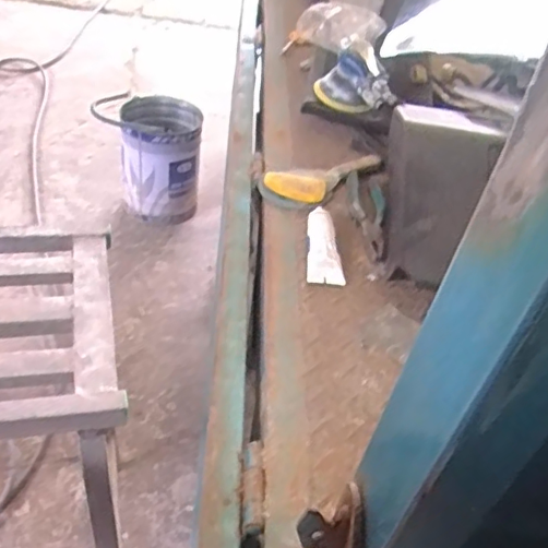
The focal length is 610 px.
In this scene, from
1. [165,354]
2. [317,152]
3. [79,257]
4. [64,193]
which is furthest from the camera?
[64,193]

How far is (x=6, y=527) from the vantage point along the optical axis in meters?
1.25

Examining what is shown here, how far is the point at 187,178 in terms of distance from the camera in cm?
208.8

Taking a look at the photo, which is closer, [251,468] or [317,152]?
[251,468]

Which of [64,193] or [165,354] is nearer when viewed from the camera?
[165,354]

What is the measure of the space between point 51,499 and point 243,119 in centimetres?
89.5

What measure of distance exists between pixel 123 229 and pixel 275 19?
832 mm

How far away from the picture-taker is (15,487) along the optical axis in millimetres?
1312

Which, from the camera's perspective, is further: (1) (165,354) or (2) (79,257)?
(1) (165,354)

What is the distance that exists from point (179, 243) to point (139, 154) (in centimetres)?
32.4

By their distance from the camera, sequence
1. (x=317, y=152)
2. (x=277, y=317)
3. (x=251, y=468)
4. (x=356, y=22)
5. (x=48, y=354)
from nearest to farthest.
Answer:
(x=251, y=468) → (x=48, y=354) → (x=277, y=317) → (x=317, y=152) → (x=356, y=22)

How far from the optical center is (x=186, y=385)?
1574 millimetres

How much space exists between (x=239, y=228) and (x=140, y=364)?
0.78 m

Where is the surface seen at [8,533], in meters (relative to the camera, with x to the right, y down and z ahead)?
(-0.542, 0.529, 1.241)

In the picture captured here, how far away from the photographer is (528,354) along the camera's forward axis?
0.16m

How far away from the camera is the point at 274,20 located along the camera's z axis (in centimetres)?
175.5

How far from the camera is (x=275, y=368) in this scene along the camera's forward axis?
2.405 feet

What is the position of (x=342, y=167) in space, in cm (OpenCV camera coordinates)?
(12.0, -18.7, 108.3)

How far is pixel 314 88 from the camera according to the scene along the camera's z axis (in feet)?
4.00

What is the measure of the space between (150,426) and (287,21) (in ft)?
3.75

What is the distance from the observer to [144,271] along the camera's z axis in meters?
1.95

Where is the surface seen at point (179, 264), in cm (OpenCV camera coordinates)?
(-30.8, -3.0, 199.8)

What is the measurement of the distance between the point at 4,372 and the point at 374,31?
3.578ft
